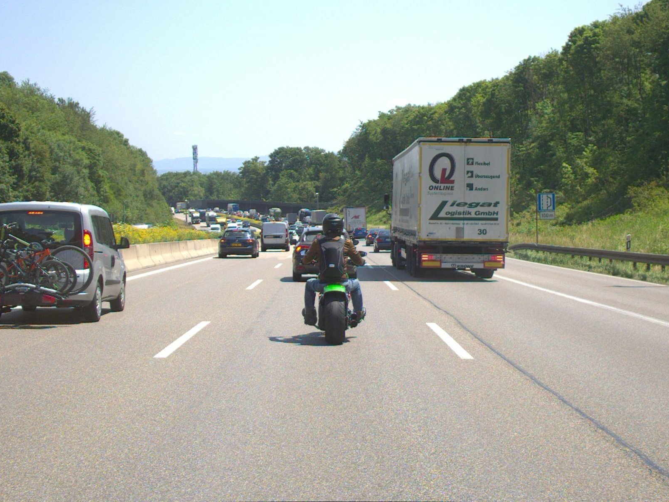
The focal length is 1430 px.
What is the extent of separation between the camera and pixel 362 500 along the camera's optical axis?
7.99m

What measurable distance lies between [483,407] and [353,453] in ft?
8.76

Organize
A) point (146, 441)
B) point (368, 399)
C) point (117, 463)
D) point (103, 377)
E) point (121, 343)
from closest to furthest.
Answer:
point (117, 463) < point (146, 441) < point (368, 399) < point (103, 377) < point (121, 343)

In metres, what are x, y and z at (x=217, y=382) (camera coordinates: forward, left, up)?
(13.77, 1.13, -1.25)

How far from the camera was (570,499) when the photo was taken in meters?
8.12

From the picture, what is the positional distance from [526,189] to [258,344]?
2192cm

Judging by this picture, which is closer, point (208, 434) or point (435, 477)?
point (435, 477)

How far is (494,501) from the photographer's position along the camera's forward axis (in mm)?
7916

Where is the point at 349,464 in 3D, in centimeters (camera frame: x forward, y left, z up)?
(919, -10, -136)

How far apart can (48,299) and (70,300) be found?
68cm

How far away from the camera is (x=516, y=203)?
129 feet

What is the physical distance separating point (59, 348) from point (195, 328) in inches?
141

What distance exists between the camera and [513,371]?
14983 mm

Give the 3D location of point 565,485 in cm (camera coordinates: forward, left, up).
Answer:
(849, -137, -138)

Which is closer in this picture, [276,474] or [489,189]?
[276,474]

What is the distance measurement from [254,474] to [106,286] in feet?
43.7

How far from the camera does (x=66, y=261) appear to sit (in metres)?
20.7

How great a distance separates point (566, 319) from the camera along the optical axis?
23.5m

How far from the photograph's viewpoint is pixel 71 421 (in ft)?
36.0

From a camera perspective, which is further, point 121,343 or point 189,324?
point 189,324

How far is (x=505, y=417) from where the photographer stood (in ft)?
37.2

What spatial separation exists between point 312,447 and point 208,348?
768cm

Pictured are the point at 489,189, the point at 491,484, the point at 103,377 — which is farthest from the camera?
the point at 489,189
